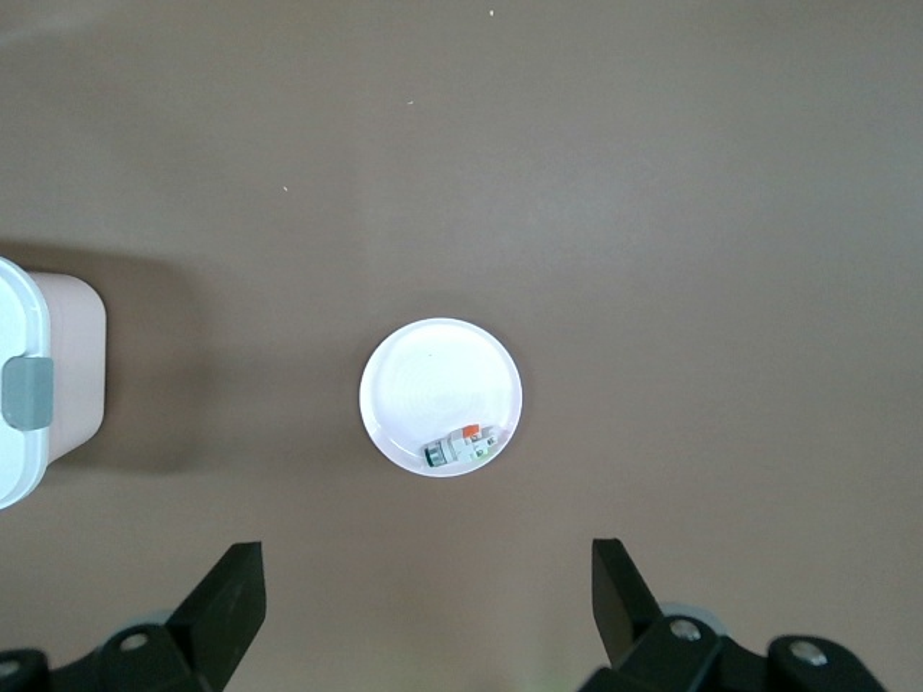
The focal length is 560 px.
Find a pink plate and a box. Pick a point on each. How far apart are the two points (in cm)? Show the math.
Pink plate: at (433, 379), depth ≈ 64.6 cm
Box: at (43, 375), depth ≈ 48.9 cm
Gap across the image ≈ 33.6 cm
Depth gap = 64.6 − 48.9 = 15.7 cm
Straight-line distance = √(gap across the image² + depth gap²) = √(33.6² + 15.7²) = 37.1 cm
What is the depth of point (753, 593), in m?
0.692
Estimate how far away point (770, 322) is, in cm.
64.8
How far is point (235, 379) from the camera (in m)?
0.646
